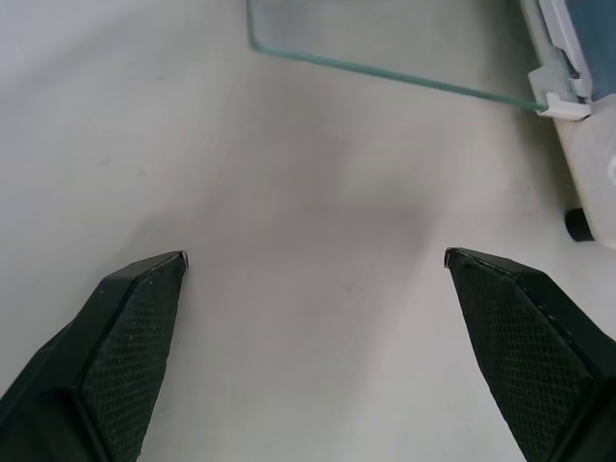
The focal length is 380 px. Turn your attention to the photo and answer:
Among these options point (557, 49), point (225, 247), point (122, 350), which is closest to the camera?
point (122, 350)

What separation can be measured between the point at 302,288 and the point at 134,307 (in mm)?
52

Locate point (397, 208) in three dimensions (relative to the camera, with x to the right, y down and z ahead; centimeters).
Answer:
(3.1, -0.8, 12.7)

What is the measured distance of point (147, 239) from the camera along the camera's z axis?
0.100 metres

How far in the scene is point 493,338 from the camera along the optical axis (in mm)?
79

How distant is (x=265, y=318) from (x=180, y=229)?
0.033 meters

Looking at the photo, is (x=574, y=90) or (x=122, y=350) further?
(x=574, y=90)

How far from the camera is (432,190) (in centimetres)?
13.4

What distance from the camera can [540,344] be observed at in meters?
0.064

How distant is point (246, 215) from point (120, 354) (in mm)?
55

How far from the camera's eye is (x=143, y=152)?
104mm

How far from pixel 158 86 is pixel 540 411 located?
0.118m

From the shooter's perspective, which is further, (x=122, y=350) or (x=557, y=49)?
(x=557, y=49)

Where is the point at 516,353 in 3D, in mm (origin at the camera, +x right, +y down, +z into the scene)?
(40, 23, 70)

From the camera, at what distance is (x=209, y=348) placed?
97 mm

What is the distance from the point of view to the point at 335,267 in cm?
11.6

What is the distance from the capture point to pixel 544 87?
147 mm

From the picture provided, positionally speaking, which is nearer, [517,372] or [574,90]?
[517,372]

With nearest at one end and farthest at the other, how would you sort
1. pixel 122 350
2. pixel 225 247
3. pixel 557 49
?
pixel 122 350
pixel 225 247
pixel 557 49

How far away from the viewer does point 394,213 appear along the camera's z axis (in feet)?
0.415

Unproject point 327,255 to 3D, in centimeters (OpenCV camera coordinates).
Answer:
(0.7, 0.7, 11.6)

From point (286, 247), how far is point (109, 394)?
6.2 centimetres

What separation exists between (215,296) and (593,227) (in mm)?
140
